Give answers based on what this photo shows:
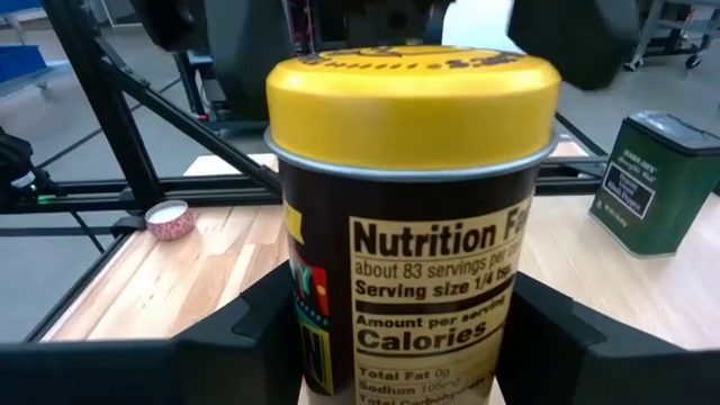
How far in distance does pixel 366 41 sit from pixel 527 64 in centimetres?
11.1

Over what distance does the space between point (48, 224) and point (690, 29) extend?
16.466 feet

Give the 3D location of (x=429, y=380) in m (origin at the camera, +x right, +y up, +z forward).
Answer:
(0.012, -0.030, 0.063)

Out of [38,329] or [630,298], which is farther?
[38,329]

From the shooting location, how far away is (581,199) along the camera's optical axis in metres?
0.308

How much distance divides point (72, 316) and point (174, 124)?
0.276 meters

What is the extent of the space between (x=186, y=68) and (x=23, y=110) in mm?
2418

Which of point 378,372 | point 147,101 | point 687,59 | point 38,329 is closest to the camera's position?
point 378,372

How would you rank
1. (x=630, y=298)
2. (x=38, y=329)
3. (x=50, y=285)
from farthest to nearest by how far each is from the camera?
(x=50, y=285) → (x=38, y=329) → (x=630, y=298)

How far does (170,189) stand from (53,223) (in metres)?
1.854

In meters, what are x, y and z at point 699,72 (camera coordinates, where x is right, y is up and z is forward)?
(3.005, 1.186, 3.228)

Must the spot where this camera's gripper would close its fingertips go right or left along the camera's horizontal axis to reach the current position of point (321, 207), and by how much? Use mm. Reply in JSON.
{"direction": "left", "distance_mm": 16}

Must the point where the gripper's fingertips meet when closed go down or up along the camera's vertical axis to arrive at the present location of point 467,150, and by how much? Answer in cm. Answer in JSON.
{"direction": "up", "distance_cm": 2.5}

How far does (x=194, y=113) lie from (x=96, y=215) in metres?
2.143

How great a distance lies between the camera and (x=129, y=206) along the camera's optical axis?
60.0cm

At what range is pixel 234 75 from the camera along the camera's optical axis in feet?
0.207

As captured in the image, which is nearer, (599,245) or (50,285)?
(599,245)

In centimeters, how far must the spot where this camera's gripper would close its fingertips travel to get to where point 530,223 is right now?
21.5

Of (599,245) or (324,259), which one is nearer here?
(324,259)

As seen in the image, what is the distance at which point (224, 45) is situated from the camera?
2.57 inches

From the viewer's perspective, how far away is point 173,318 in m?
0.414

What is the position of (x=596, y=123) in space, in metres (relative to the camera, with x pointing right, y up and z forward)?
(1.640, 0.575, 2.526)

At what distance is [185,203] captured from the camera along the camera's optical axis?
550 mm

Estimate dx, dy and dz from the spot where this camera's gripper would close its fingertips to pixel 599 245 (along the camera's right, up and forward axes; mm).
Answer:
(159, -10, 150)

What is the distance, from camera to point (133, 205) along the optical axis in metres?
0.599

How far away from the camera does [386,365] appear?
2.66 inches

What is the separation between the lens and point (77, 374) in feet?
0.116
